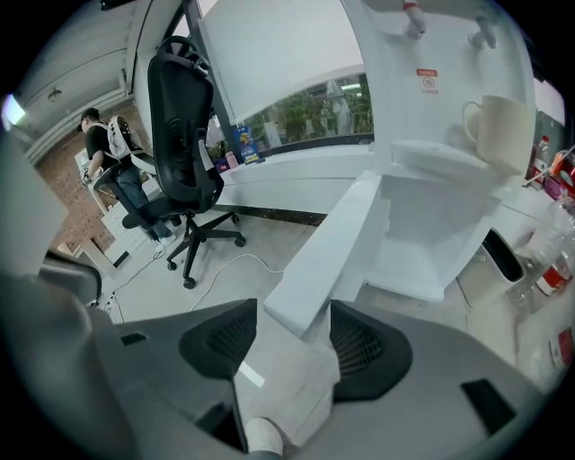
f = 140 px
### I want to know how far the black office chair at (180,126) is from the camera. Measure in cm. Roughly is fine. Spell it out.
Forty-two centimetres.

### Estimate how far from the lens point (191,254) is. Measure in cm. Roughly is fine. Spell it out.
Seventy-one centimetres.

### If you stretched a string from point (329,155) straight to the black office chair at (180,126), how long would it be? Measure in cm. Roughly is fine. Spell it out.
Sixty-eight centimetres.

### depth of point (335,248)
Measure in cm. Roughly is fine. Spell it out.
Eleven centimetres.

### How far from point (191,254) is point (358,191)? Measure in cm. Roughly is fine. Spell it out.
Ninety centimetres.

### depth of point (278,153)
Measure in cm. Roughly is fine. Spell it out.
Ninety-two centimetres.

